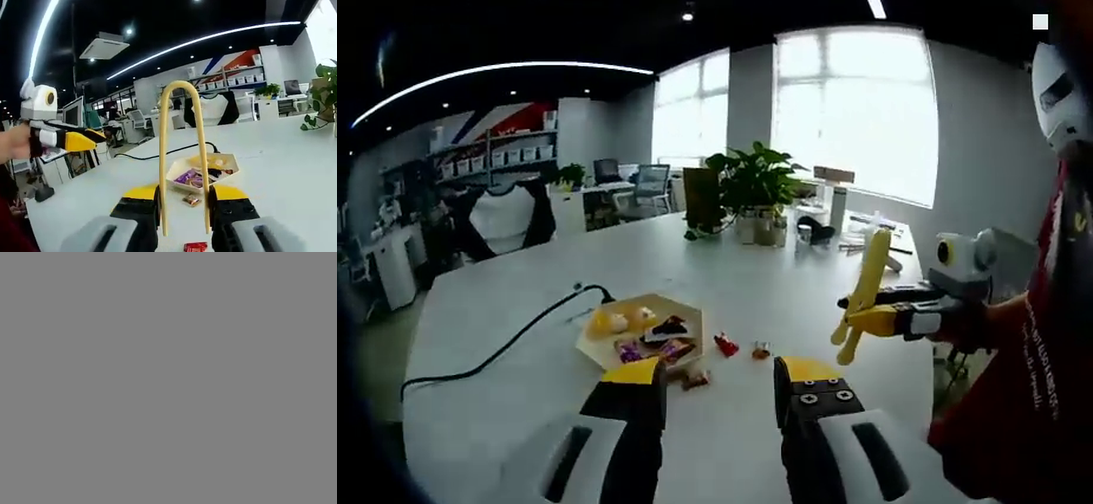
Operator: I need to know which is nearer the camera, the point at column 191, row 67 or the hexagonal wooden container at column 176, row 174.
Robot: The hexagonal wooden container at column 176, row 174.
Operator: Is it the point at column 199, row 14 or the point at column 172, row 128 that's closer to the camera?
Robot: The point at column 199, row 14.
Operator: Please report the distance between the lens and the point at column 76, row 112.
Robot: Approx. 2 feet.
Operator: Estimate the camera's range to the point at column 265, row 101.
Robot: Approx. 7 feet.
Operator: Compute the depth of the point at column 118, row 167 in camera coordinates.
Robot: Approx. 2 feet.
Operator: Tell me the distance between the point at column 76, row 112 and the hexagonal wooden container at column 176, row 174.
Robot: Approx. 2 feet.
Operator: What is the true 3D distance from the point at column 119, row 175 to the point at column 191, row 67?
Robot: Approx. 17 feet.
